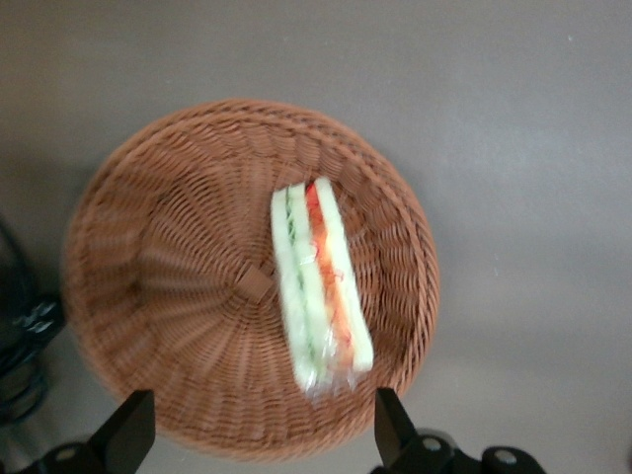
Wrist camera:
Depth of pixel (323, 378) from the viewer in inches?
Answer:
8.8
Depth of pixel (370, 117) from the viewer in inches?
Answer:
12.4
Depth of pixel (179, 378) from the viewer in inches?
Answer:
13.4
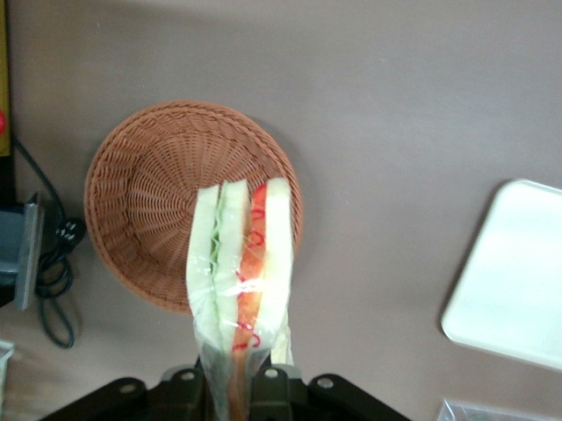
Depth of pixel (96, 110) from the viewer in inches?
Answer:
18.6
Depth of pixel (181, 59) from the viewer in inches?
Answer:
17.8
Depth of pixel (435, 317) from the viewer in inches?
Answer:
20.9
